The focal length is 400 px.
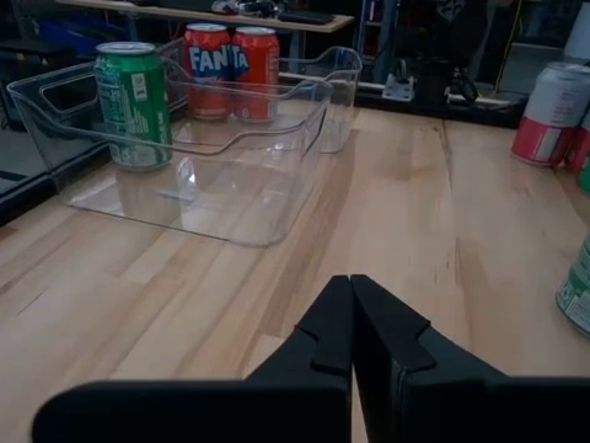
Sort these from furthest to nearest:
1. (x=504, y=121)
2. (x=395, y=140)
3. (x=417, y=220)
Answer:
(x=504, y=121), (x=395, y=140), (x=417, y=220)

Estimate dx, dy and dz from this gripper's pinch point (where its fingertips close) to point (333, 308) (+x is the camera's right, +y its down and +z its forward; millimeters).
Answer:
(-6, -2, -27)

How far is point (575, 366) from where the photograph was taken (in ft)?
0.823

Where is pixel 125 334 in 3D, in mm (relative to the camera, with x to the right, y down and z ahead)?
(-110, 73, 260)

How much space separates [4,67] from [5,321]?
325.1cm

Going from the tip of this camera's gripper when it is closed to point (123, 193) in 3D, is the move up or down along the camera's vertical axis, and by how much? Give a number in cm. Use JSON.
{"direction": "up", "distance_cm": 4.8}

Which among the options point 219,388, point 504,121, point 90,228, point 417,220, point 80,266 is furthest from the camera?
point 504,121

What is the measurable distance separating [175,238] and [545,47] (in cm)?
553.1

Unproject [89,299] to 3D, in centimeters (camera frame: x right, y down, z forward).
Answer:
(-14.6, 5.5, 28.5)

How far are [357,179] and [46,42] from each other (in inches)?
137.23

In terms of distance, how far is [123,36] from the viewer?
10.319 ft

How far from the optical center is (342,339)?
0.069m

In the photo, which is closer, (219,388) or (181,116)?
(219,388)

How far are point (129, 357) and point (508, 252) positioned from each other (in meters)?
0.320

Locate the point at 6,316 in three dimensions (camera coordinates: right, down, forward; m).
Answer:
(-0.192, 0.064, 0.268)

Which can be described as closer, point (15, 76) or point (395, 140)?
point (395, 140)

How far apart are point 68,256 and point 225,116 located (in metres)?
0.332

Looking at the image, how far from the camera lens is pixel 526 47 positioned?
4622 millimetres

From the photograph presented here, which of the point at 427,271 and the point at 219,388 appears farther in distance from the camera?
the point at 427,271

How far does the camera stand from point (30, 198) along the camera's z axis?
38.0 centimetres

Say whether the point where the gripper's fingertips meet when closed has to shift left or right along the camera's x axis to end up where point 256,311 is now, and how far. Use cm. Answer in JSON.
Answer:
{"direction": "left", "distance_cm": 4.1}

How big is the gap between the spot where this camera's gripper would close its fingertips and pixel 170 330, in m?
0.190

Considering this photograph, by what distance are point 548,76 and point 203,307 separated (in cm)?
49.2

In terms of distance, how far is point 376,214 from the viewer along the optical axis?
0.401 meters

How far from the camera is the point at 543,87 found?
0.488 meters

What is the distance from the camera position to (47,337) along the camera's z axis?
0.837 feet

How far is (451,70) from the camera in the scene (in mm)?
656
